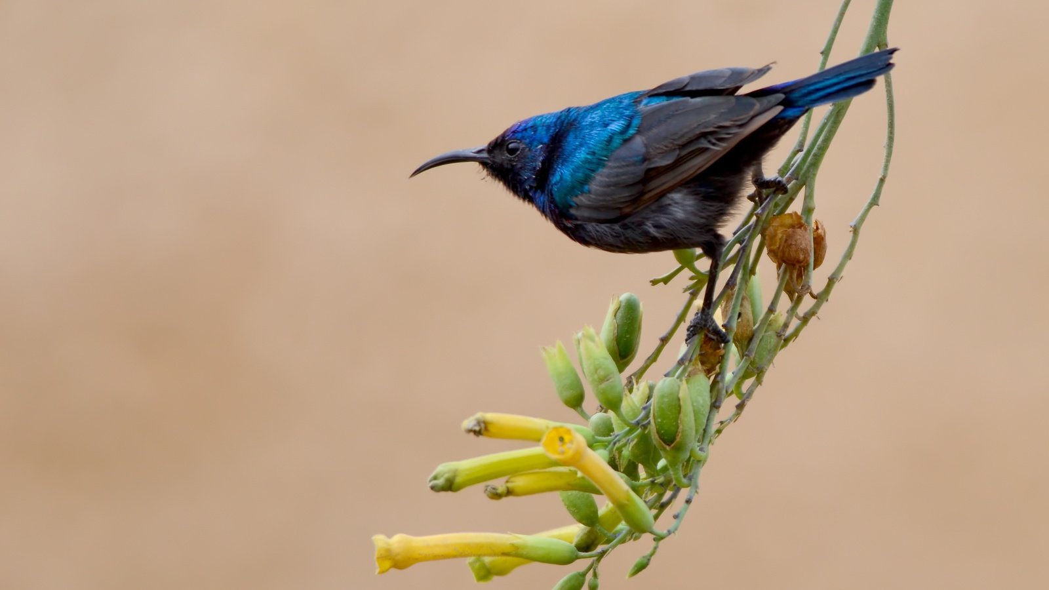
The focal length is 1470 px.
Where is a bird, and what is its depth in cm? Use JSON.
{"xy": [659, 158], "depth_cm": 34.4}
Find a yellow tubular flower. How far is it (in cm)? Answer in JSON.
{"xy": [468, 547], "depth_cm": 27.3}
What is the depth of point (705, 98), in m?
0.341
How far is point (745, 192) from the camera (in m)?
0.354
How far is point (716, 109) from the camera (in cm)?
33.5
